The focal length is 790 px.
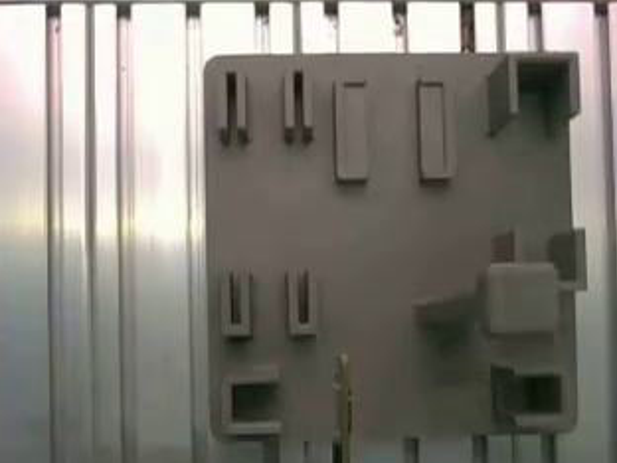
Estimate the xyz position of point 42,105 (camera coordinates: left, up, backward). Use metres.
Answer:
(0.151, 0.071, -0.454)

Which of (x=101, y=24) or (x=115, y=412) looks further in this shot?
(x=101, y=24)

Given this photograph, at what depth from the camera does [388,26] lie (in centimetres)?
47.1

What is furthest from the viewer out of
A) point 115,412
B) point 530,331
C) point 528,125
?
point 528,125

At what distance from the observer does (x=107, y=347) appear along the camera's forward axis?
0.44 metres

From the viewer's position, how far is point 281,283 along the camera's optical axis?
43.8 cm

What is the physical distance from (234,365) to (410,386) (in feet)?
0.33

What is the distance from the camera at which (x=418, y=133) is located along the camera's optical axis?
1.485ft

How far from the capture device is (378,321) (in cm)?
43.8

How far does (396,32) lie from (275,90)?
82mm

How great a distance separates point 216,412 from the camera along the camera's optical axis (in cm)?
42.7

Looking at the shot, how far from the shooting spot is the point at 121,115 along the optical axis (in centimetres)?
45.8

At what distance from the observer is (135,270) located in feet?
1.45

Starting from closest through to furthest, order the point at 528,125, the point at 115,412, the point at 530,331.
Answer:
the point at 530,331 → the point at 115,412 → the point at 528,125

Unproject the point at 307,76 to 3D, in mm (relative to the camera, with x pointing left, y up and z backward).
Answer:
(1, 82, -434)

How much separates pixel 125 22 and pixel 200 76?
0.06m

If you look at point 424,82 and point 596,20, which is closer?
point 424,82

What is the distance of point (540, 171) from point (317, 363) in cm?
16.8

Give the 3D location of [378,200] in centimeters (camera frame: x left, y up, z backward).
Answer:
(-3.9, 1.6, -44.7)

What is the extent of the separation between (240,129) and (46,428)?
0.647ft

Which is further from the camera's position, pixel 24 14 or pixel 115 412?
pixel 24 14

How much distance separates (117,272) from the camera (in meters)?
0.44

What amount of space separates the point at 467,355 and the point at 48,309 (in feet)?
0.78
